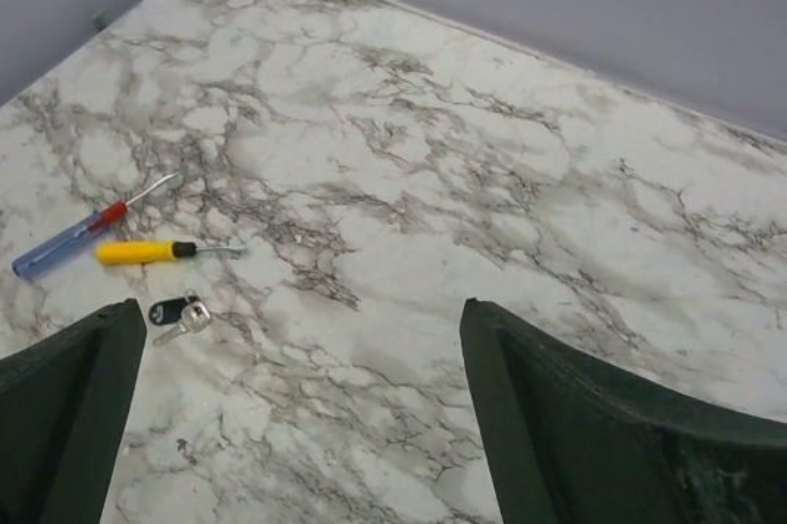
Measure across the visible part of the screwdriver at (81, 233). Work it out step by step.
Actual size ~ 18.2 cm
Edges: (17, 273), (179, 173)
Apparent size = sqrt((179 - 17)**2 + (273 - 173)**2) = 190 px
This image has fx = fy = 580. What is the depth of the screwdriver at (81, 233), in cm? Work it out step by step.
Depth = focal length * actual size / apparent size = 580 * 18.2 / 190 = 55.6 cm
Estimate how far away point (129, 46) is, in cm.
73.9
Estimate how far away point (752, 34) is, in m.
0.44
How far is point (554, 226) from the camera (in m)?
0.47
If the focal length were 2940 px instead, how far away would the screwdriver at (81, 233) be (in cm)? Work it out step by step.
Depth = focal length * actual size / apparent size = 2940 * 18.2 / 190 = 281.6 cm
